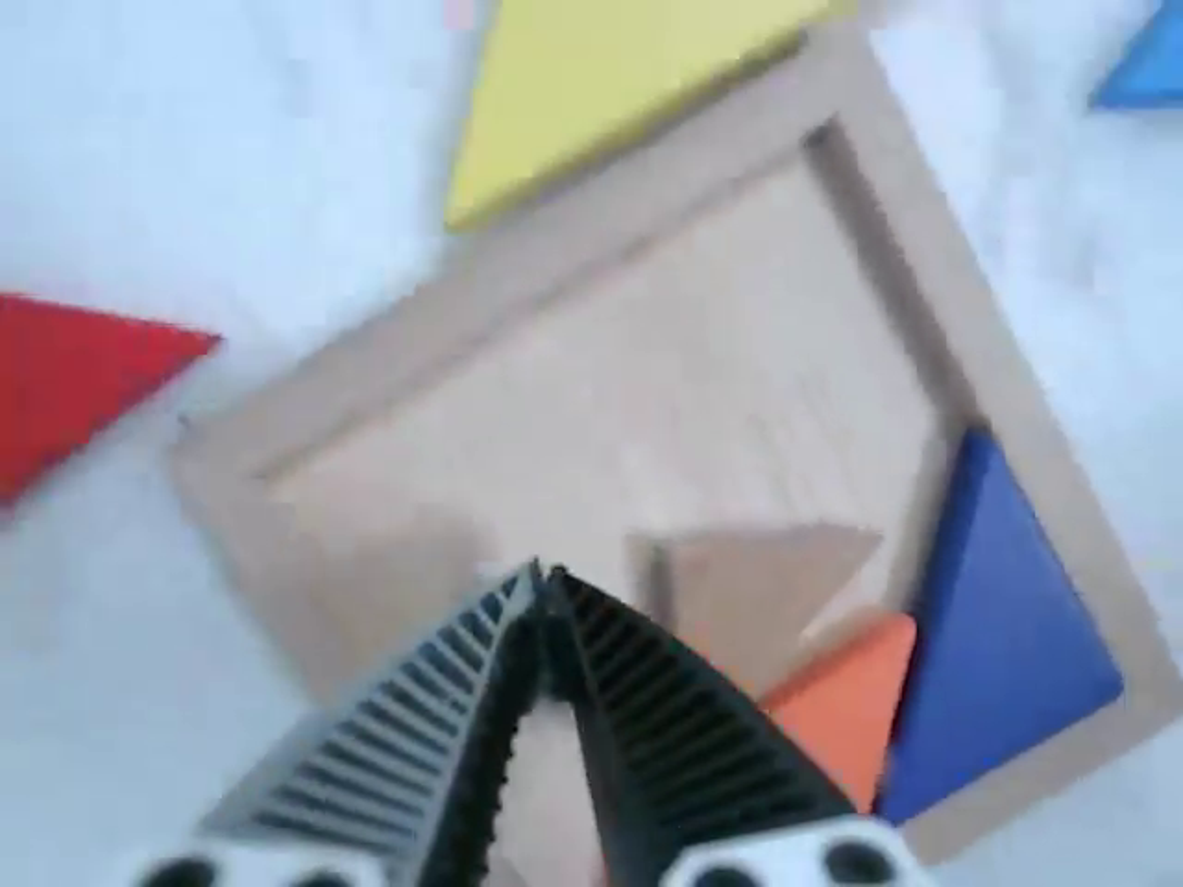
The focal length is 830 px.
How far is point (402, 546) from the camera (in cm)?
13.3
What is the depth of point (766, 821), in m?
0.08
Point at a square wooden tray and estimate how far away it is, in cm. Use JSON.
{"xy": [557, 279], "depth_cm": 12.6}
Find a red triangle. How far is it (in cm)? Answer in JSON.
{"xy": [74, 377], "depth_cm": 12.3}
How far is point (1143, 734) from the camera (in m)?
0.14
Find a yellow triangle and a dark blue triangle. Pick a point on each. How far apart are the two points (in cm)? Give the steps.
Yellow triangle: pixel (592, 74), depth ≈ 12.3 cm
Dark blue triangle: pixel (999, 629), depth ≈ 13.3 cm
Offset in the image plane ≈ 10.6 cm
Depth offset = 13.3 − 12.3 = 1.0 cm
Distance = √(offset in the image plane² + depth offset²) = √(10.6² + 1.0²) = 10.6 cm
